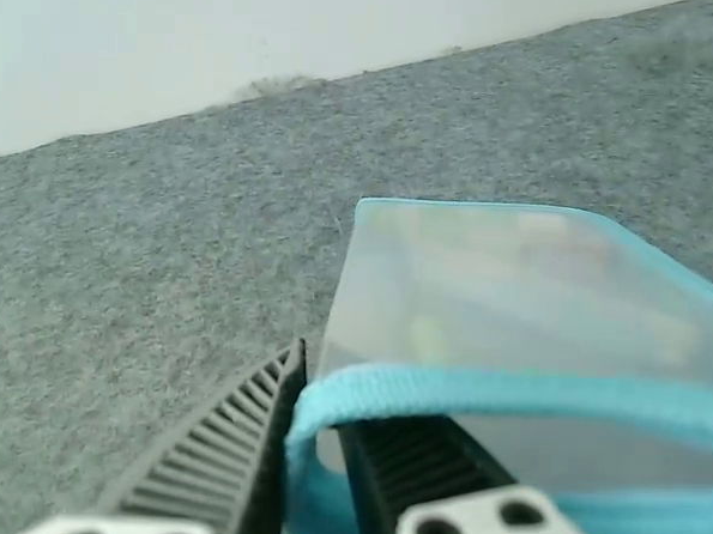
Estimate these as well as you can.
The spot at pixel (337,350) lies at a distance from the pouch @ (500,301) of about 0.069 meters.
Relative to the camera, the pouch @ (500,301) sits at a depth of 0.219 meters.
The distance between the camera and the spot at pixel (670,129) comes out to 0.285 meters.
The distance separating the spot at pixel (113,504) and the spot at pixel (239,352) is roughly 0.152 meters.
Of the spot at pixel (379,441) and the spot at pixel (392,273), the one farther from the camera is the spot at pixel (392,273).
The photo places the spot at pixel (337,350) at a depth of 0.209 meters.
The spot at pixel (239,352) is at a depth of 0.232 meters.
